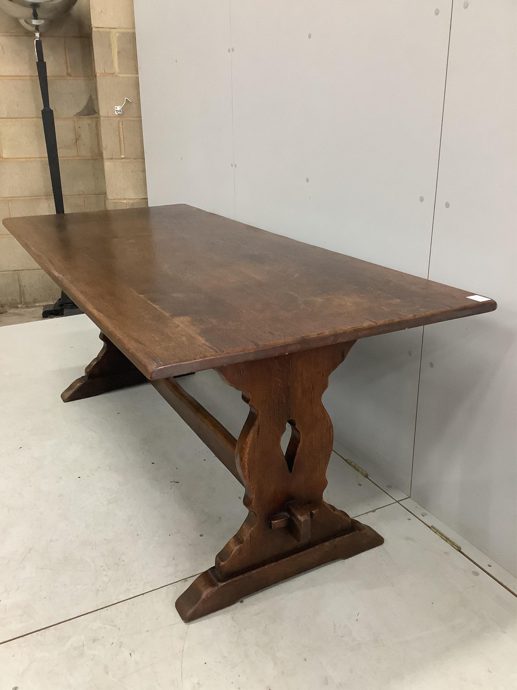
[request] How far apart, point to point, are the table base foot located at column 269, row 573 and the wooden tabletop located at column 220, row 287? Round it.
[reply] Roughly 0.8 m.
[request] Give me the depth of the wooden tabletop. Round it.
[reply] Maybe 2.5 m.
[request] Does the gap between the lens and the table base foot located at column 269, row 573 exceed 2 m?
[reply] yes
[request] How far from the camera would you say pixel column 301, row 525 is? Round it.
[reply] Estimated at 2.5 m.
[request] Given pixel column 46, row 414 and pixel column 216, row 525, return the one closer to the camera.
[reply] Pixel column 216, row 525 is in front.
